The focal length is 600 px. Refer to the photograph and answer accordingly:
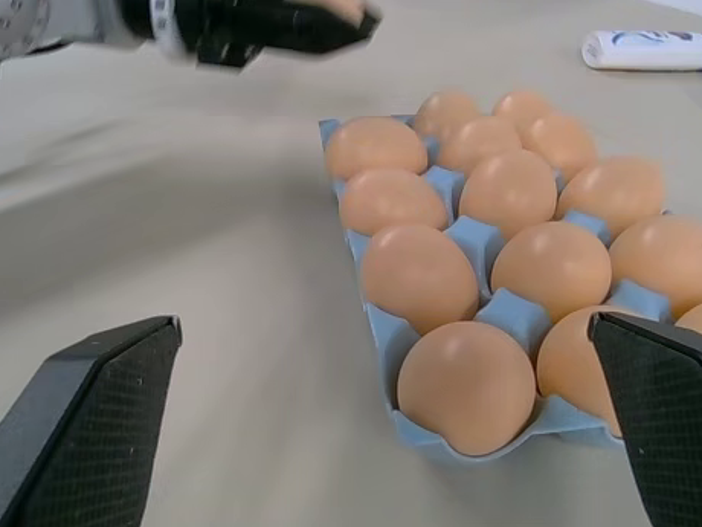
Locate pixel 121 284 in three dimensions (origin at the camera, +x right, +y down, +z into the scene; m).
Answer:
(-0.104, 0.010, 0.274)

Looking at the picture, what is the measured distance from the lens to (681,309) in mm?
220

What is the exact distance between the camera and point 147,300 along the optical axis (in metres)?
0.26

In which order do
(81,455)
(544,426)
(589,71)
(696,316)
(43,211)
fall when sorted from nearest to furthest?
(81,455)
(544,426)
(696,316)
(43,211)
(589,71)

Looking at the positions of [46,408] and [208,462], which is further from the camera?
[208,462]

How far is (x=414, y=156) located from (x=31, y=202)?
210 millimetres

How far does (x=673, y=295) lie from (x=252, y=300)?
16.8 centimetres

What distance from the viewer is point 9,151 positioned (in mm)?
385

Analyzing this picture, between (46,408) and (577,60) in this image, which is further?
(577,60)

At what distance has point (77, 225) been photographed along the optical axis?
0.32m

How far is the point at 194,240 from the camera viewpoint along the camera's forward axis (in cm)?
30.3

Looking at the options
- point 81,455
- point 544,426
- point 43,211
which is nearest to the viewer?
point 81,455

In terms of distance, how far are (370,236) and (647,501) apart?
172 mm

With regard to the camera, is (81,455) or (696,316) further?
(696,316)

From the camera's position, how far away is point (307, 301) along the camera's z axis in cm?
26.7

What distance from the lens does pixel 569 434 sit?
0.20 metres

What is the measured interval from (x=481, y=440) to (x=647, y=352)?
95mm

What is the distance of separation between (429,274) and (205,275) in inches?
4.55

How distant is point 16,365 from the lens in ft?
0.75

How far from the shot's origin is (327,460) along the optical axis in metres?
0.20

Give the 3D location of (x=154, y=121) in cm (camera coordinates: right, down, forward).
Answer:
(-13.8, -10.0, 43.0)

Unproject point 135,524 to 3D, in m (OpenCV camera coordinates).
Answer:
(-0.030, 0.036, 0.081)

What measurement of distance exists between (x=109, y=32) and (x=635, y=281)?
11.74 inches
